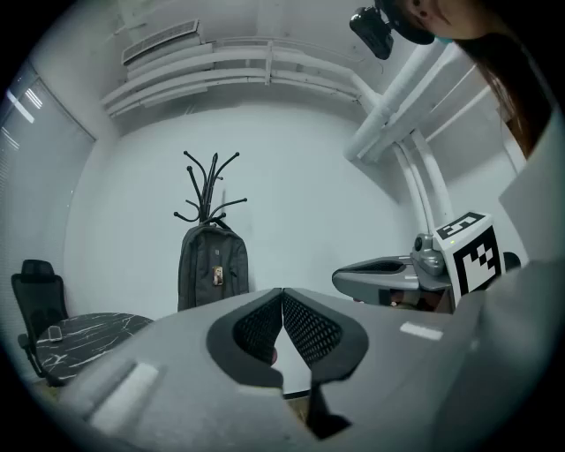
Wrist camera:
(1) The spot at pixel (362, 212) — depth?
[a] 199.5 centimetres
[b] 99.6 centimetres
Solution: [b] 99.6 centimetres
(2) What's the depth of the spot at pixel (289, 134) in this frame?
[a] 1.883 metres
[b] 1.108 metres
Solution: [b] 1.108 metres
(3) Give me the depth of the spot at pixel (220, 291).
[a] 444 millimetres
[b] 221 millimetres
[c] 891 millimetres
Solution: [a] 444 millimetres
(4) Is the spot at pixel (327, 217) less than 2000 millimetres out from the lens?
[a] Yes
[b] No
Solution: [a] Yes
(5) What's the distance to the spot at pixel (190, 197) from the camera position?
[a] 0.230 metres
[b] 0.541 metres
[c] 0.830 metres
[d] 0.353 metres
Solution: [c] 0.830 metres
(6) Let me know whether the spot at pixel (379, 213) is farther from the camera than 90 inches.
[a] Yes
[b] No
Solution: [b] No
